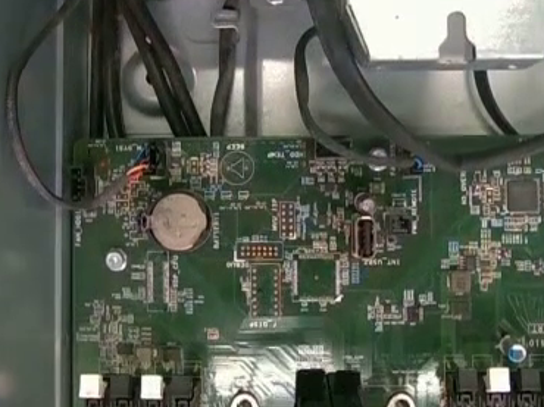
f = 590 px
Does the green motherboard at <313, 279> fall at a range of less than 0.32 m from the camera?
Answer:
yes
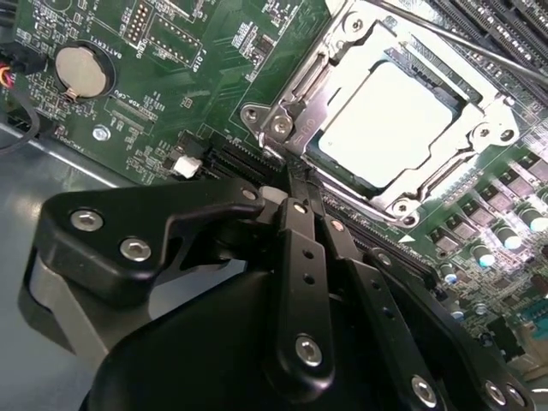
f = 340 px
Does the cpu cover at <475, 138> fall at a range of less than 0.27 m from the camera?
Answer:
yes
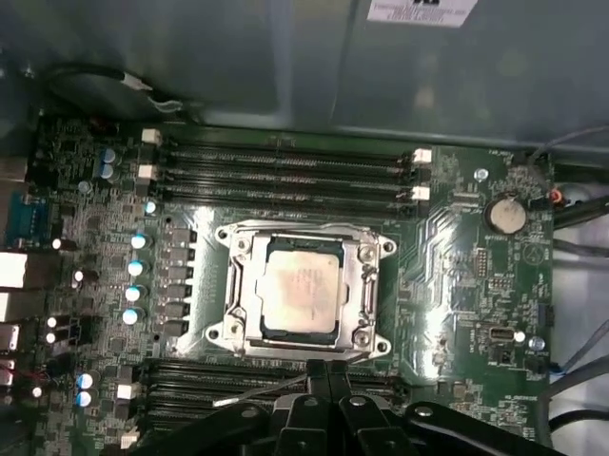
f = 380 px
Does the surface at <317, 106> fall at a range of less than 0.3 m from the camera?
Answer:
yes
